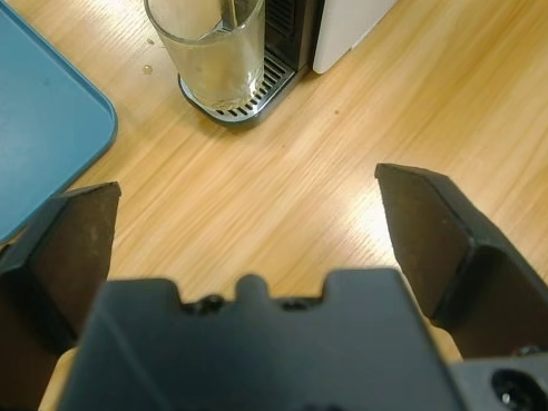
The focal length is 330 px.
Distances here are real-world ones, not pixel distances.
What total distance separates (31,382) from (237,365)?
6.0 cm

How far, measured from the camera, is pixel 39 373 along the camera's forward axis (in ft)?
0.245

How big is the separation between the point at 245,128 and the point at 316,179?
0.077m

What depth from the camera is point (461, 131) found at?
29.2 cm

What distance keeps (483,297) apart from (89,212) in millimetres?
108

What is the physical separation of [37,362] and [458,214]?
10.8 centimetres

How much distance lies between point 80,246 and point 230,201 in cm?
18.8

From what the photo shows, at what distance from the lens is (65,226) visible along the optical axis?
84mm

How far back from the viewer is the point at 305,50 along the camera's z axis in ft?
0.849

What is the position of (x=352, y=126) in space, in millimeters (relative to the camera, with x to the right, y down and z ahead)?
(68, -69, 292)

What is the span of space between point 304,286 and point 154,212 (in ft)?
0.455

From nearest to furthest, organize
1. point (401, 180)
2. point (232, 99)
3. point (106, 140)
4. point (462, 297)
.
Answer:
point (462, 297), point (401, 180), point (232, 99), point (106, 140)

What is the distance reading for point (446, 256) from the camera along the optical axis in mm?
86

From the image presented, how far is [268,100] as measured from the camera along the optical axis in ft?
0.888

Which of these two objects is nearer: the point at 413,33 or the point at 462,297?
the point at 462,297

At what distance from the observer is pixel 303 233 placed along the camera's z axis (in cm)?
27.1

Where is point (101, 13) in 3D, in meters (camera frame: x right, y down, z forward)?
(-0.171, -0.191, 0.317)

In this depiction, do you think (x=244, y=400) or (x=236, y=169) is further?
(x=236, y=169)

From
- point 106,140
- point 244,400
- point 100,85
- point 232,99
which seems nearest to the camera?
point 244,400

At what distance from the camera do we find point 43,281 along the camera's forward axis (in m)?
0.073

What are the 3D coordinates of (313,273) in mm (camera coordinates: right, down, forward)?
(31, 54, 264)

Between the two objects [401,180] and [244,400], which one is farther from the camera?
[401,180]

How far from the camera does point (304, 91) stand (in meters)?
0.300
